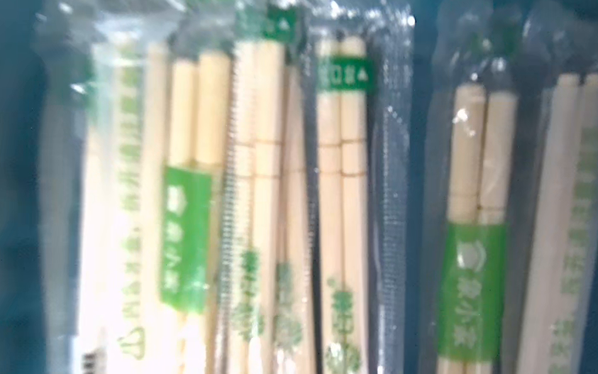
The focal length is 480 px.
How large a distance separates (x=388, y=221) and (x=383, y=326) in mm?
21

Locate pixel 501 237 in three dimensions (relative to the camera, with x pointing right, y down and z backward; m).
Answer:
(0.042, 0.010, -0.095)

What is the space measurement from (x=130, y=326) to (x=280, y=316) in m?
0.033

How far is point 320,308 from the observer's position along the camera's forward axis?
0.101m

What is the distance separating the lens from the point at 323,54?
0.095m

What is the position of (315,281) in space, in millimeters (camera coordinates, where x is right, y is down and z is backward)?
(4, 19, -101)

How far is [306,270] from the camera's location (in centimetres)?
10.1

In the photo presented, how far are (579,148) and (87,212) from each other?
0.332 feet

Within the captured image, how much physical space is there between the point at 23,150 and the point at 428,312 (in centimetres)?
8.4

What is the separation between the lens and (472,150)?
3.69 inches

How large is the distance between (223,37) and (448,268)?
0.204 feet

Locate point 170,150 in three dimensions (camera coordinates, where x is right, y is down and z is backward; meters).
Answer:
(-0.025, -0.006, -0.100)

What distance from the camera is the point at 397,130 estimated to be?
9.8 cm

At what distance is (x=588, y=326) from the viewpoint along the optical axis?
3.80 inches

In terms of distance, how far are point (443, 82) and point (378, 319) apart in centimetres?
4.8

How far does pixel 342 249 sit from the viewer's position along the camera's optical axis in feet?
0.324

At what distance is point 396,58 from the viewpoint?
0.095 meters

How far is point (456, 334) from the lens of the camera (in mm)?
97
